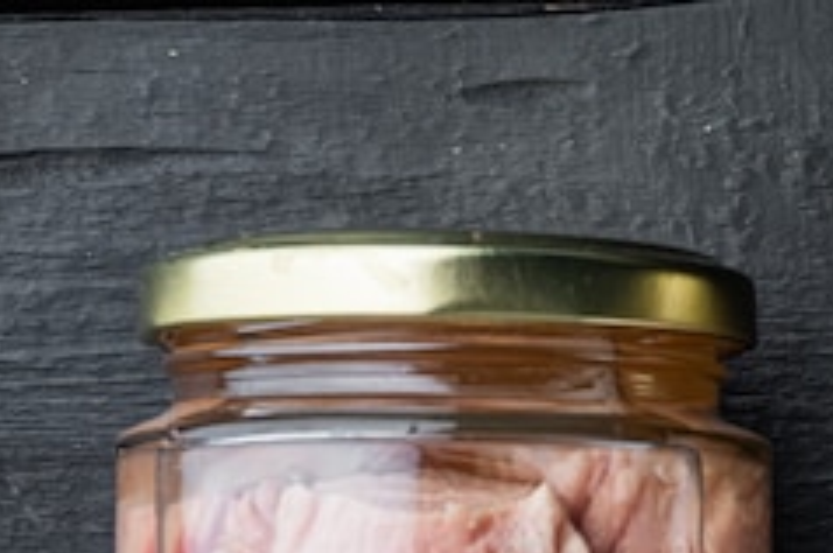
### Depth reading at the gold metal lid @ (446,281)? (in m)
about 0.545 m

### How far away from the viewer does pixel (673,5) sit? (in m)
about 0.607 m

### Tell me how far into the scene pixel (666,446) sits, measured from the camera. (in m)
about 0.554 m

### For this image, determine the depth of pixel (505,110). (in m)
about 0.606 m

